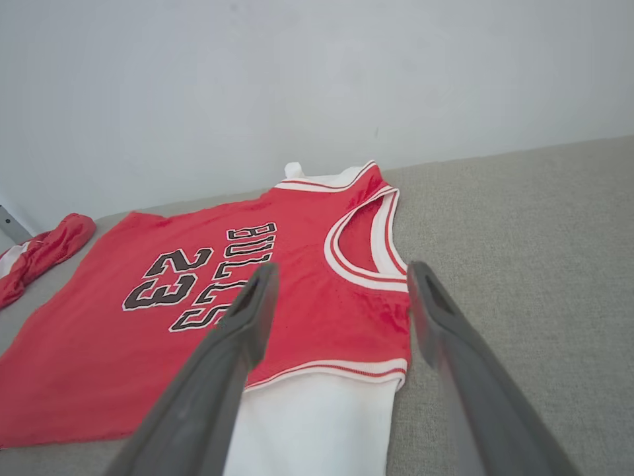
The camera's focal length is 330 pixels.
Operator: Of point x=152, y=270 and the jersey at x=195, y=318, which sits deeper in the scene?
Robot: Of point x=152, y=270 and the jersey at x=195, y=318, the one farther from the camera is point x=152, y=270.
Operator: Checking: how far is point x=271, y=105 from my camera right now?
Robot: In camera coordinates, point x=271, y=105 has a depth of 23.5 inches.
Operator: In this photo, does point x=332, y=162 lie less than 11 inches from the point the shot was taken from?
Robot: no
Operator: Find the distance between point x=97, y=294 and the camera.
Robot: The image puts point x=97, y=294 at a depth of 15.0 inches.
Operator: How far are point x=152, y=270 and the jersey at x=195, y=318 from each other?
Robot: A straight line from point x=152, y=270 to the jersey at x=195, y=318 would be 4.8 inches long.
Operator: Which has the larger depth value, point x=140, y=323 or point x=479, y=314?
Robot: Of the two, point x=140, y=323 and point x=479, y=314, the farther is point x=140, y=323.
